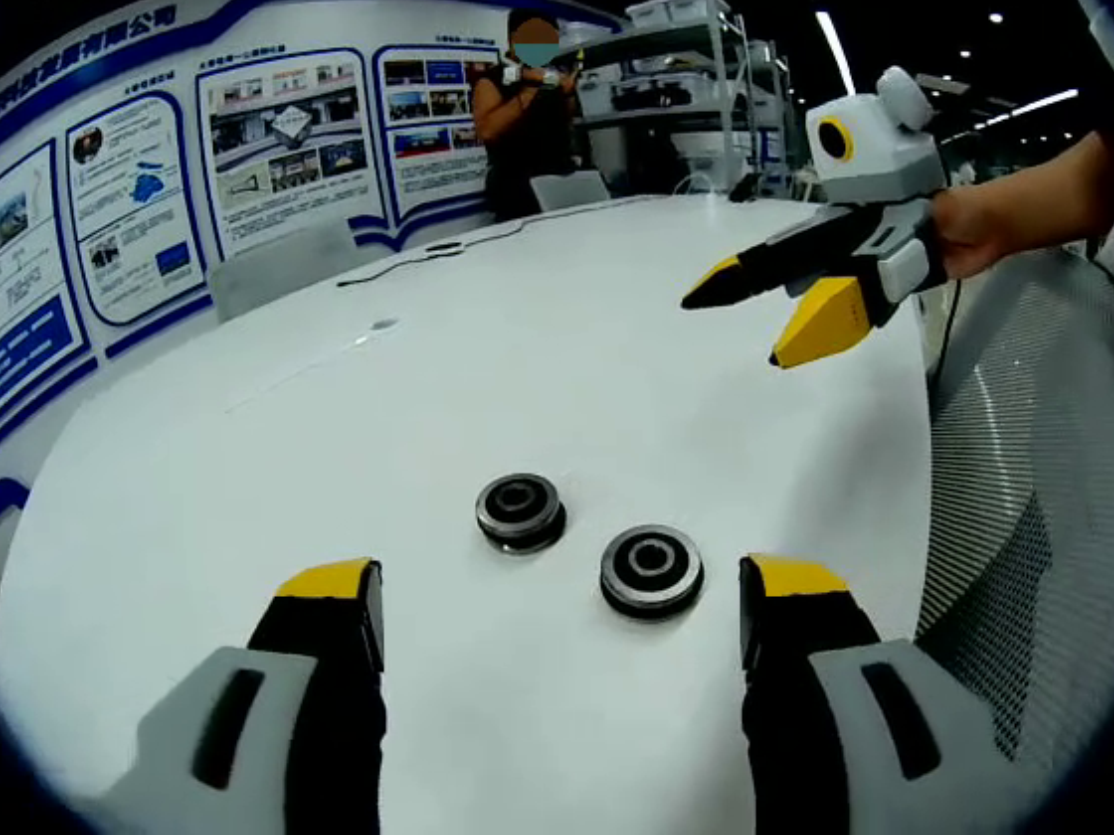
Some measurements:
- In this image, is one of the wheels narrower than 3 cm?
- no
- the depth at the wheels (cm)? A rough figure will do.
- around 19 cm
